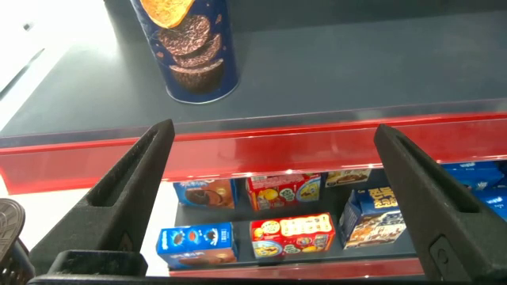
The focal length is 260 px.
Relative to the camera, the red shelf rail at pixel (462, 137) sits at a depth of 7.8 inches.
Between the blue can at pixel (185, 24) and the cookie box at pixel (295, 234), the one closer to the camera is the blue can.
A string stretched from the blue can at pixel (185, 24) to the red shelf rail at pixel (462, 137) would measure 8.6 inches.
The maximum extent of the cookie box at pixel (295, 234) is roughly 5.8 inches.
